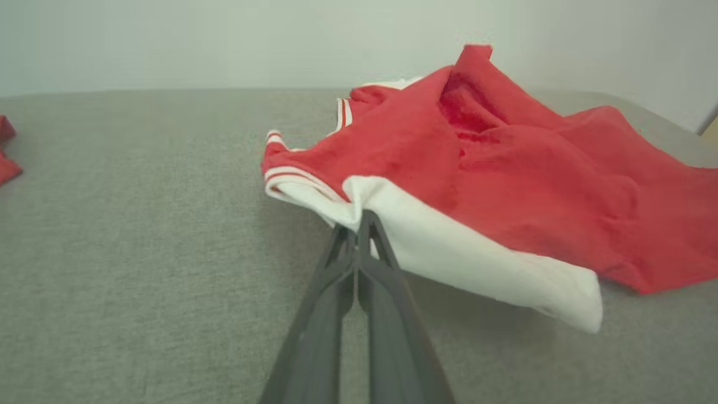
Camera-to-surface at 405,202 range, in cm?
12.6 centimeters
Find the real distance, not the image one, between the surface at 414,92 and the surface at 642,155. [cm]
21.5 centimeters
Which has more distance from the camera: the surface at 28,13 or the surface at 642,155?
the surface at 28,13
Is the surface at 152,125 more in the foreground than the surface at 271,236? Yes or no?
no
